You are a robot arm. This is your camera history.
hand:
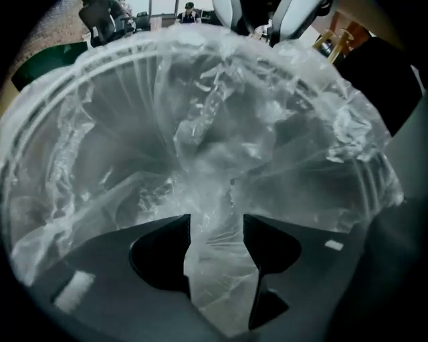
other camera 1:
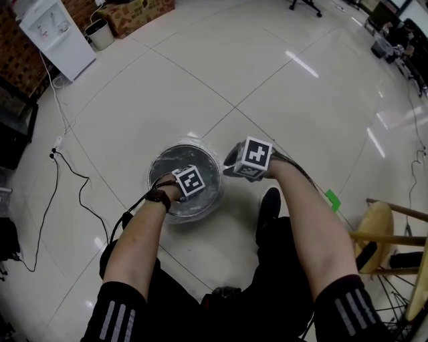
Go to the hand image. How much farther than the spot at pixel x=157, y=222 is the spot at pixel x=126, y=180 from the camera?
approximately 0.181 m
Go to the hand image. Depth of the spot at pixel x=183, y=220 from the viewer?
approximately 0.077 m
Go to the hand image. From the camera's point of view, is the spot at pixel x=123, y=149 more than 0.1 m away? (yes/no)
yes
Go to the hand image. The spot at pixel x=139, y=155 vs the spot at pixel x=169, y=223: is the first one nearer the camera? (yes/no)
no
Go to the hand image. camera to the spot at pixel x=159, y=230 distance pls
approximately 0.052 m
